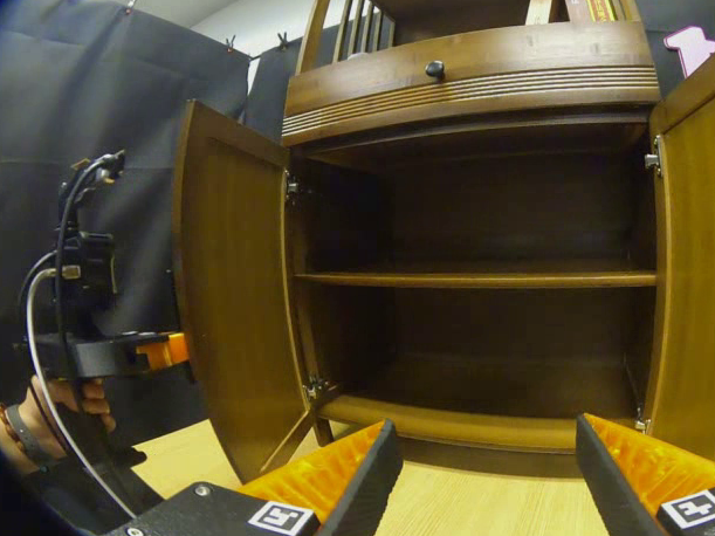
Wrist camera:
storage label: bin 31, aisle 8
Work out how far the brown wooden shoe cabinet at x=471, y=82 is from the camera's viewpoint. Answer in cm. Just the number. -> 42.5
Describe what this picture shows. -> A brown wooden cabinet stands with its two doors open and its shelves empty, with orange and black gripper jaws in front and a hand holding another device at the left.
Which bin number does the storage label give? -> The label gives bin 31.
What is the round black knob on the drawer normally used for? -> Pulling the drawer open
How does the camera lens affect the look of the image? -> Wide-angle, with curved distortion
